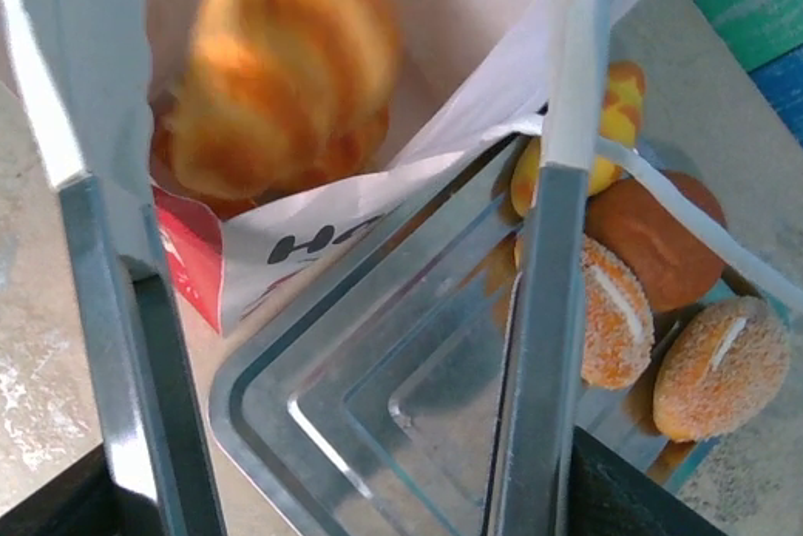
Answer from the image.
Question: If this photo were printed mirror-reversed across a two-page spread, which page would the round bun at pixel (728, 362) be on, left or right?
Options: left | right
Answer: left

Question: Ignoring the half of the frame that the round bun is missing from, which half remains to look at, right or left?
Options: left | right
Answer: right

